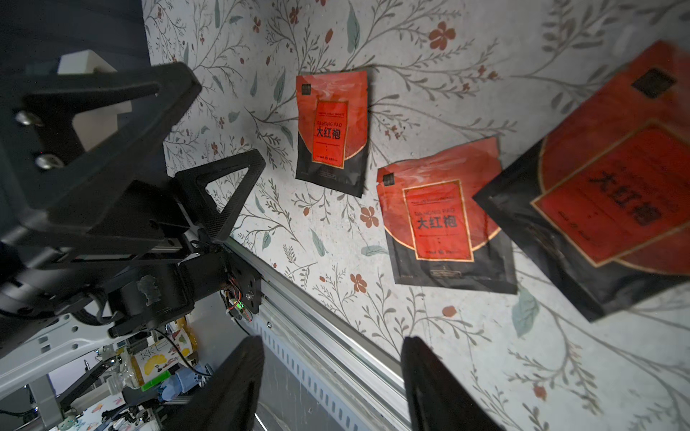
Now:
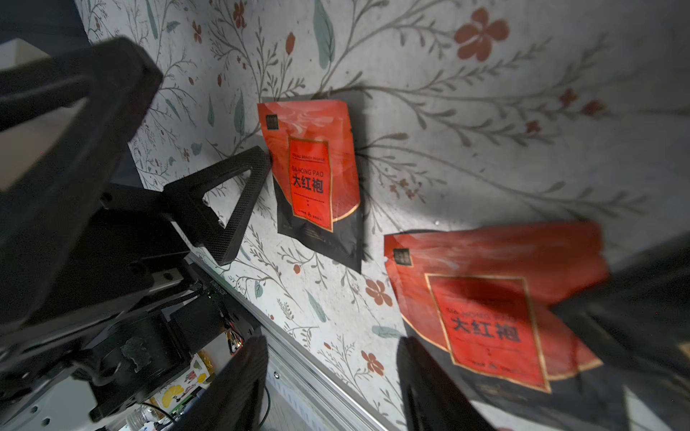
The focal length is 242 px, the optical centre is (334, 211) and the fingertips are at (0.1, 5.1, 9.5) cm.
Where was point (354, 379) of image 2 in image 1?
[341, 305]
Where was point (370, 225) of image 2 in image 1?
[369, 162]
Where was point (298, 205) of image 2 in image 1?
[318, 152]
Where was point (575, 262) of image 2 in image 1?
[485, 165]
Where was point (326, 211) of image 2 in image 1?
[340, 153]
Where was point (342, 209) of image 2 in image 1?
[353, 150]
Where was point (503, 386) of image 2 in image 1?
[447, 266]
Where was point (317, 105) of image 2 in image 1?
[343, 76]
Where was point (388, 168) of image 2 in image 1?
[385, 118]
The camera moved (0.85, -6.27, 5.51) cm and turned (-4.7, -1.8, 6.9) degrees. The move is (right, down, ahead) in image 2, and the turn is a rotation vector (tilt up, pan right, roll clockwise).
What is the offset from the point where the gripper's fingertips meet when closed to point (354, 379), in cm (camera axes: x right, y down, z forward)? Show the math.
Same point in image 1: (341, 305)
Lens distortion: small
Without the rotation = (341, 305) rotated by (4.7, 1.8, -6.9) degrees = (358, 281)
Disparity in y = 281 − 379 = -98 px
Pixels from centre = 281 − 211 = 70 px
Depth = (focal length × move down − pixels from centre × move ahead) / disparity = (242 × (-6.27) − 70 × 5.51) / (-98) = (-1517.34 − 385.7) / (-98) = -1903.04 / (-98) = 19.4 cm
Right of the camera ≈ 1.6 cm
Down from the camera ≈ 12.6 cm
Offset = (right, down, depth) − fingertips = (1.6, 12.6, 19.4) − (0.1, 5.1, 9.5) = (1.5, 7.5, 9.9) cm
Between the fingers? no
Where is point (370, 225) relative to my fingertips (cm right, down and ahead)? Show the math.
Same point in image 1: (369, 162)
Lens distortion: small
Without the rotation = (369, 162) rotated by (4.7, 1.8, -6.9) degrees = (370, 136)
Disparity in y = 136 − 225 = -89 px
Pixels from centre = 136 − 211 = -75 px
Depth = (focal length × move down − pixels from centre × move ahead) / disparity = (242 × (-6.27) − (-75) × 5.51) / (-89) = (-1517.34 − (-413.25)) / (-89) = -1104.09 / (-89) = 12.4 cm
Right of the camera = (x − centre x) × depth / focal length = (370 − 334) × 12.4 / 242 = 1.8 cm
Down from the camera = (y − centre y) × depth / focal length = (225 − 211) × 12.4 / 242 = 0.7 cm
Offset = (right, down, depth) − fingertips = (1.8, 0.7, 12.4) − (0.1, 5.1, 9.5) = (1.7, -4.4, 2.9) cm
Between the fingers? no
